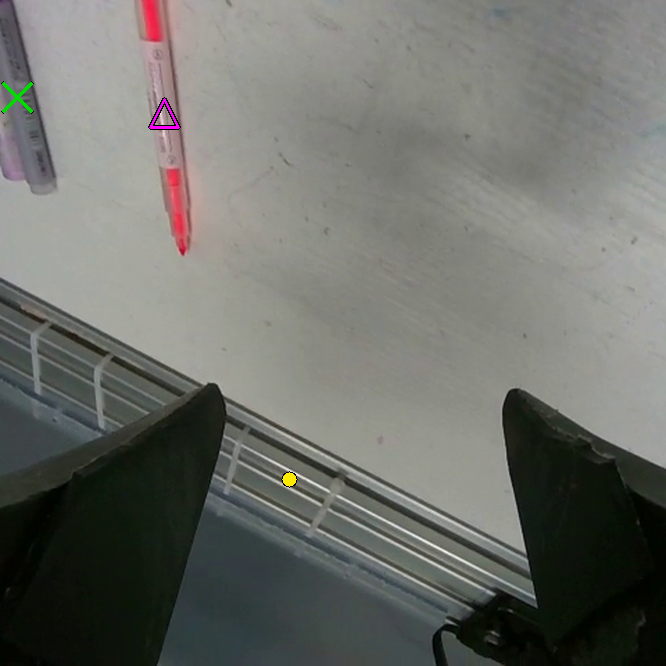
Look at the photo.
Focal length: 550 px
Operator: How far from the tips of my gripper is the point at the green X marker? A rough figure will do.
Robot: 21cm
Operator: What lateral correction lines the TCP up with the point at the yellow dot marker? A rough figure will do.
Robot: Left by 6cm
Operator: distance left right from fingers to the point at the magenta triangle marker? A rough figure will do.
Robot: Left by 8cm
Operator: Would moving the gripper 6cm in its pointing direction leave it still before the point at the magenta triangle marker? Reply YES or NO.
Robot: YES
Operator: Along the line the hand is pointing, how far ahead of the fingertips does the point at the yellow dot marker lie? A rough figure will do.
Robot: 7cm
